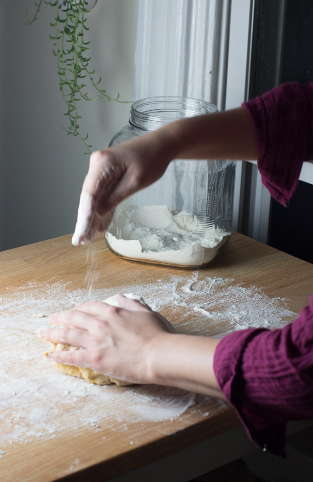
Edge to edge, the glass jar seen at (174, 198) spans 186 mm.
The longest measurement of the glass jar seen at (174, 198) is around 271 mm.
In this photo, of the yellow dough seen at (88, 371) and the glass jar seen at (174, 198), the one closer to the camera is the yellow dough.
